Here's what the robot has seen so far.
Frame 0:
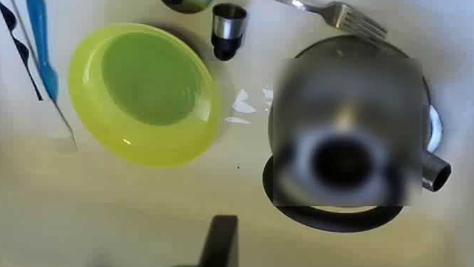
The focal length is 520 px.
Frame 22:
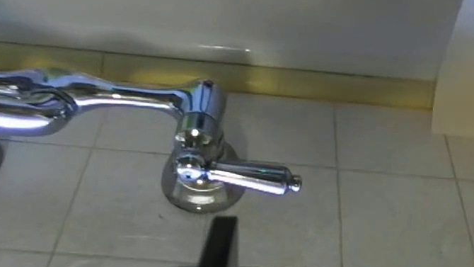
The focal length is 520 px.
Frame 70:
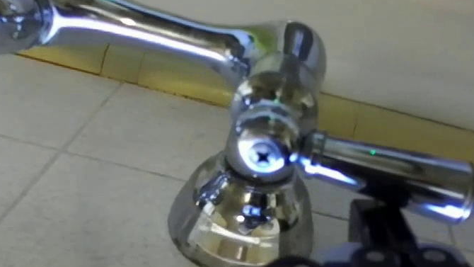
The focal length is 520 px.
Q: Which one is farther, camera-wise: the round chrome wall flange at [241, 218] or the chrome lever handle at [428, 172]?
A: The round chrome wall flange, it's more distant.
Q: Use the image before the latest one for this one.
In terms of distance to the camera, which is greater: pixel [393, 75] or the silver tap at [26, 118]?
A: Pixel [393, 75] is further.
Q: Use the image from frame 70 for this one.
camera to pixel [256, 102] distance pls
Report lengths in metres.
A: 0.163 m, roughly.
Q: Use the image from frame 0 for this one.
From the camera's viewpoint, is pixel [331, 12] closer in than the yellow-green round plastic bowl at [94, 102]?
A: Yes
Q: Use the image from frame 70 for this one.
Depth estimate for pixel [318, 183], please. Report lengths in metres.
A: About 0.305 m.
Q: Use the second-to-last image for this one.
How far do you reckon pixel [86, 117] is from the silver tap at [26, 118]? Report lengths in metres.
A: Around 0.147 m, point to point.
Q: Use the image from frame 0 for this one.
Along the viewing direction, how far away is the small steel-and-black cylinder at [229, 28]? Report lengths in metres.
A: The camera is 0.582 m from the small steel-and-black cylinder at [229, 28].
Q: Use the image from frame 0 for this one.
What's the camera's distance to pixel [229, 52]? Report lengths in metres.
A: I'd say 0.609 m.
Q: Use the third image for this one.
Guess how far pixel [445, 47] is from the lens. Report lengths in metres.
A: It's roughly 0.352 m from the lens.
